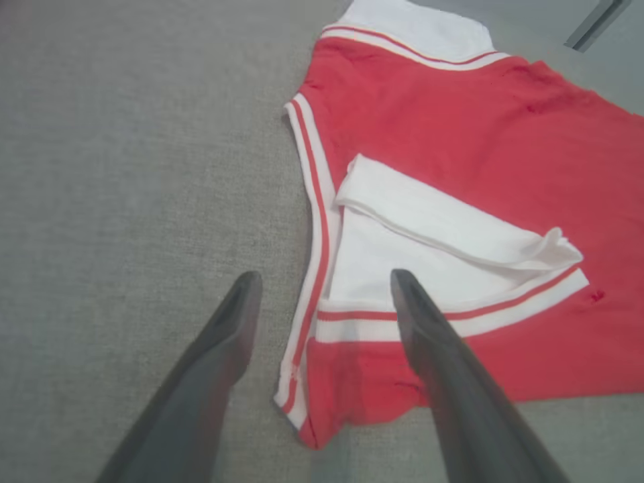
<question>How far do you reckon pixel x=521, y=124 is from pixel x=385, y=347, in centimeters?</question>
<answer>About 20.3cm.</answer>
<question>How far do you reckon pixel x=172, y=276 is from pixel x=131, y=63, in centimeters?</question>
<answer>About 12.5cm.</answer>
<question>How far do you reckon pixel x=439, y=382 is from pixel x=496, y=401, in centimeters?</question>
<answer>About 1.3cm.</answer>
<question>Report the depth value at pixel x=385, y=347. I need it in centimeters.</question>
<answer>Around 14.2cm.</answer>
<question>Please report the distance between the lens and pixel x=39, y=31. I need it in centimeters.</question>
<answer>17.7cm from the camera.</answer>
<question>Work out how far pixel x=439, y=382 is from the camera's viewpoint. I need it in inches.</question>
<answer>Roughly 2.8in.</answer>
